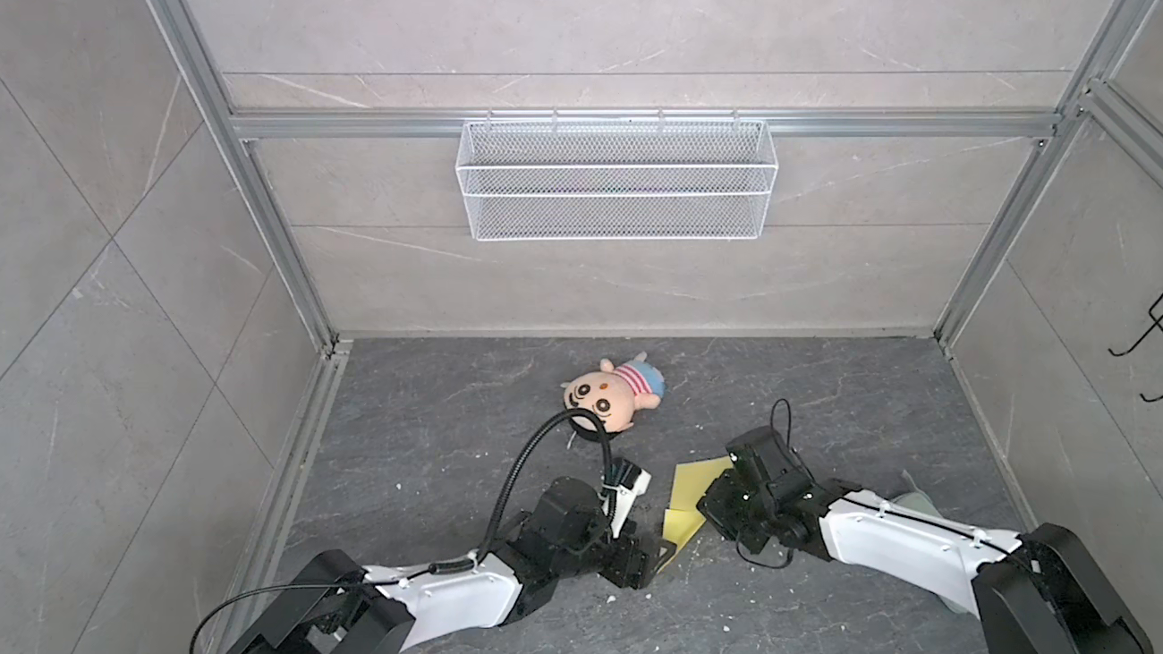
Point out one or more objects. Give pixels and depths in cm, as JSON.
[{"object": "white wire mesh basket", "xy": [677, 190], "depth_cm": 95.9}]
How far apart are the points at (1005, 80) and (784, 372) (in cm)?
53.9
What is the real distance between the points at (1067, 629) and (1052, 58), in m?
0.800
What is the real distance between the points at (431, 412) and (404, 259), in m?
0.274
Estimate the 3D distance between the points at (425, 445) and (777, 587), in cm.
59.2
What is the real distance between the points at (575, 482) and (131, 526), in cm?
54.0
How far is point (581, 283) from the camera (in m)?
1.180
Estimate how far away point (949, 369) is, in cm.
125.2
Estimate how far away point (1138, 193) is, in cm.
83.6
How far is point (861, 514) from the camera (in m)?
0.619
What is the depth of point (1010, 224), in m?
1.060
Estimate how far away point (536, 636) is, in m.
0.876
